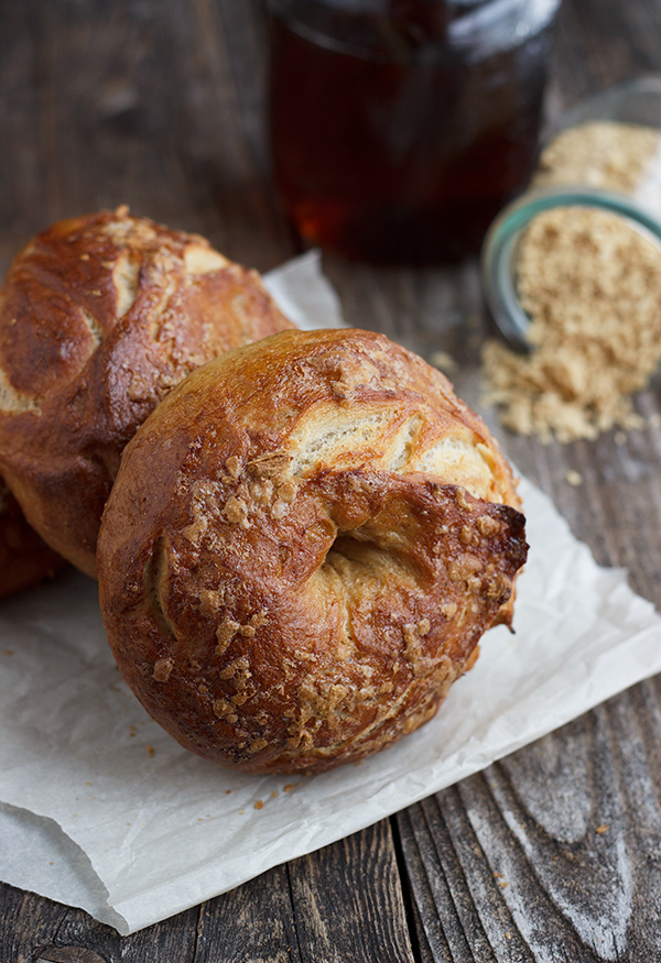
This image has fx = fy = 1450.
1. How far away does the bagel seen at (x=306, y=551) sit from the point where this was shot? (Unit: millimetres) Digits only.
332
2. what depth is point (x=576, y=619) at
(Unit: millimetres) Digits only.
411
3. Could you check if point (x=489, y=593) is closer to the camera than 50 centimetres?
yes
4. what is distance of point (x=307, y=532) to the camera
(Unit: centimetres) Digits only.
33.1
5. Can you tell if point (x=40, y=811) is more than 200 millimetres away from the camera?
yes
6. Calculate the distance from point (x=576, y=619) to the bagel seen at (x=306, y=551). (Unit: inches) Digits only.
4.4
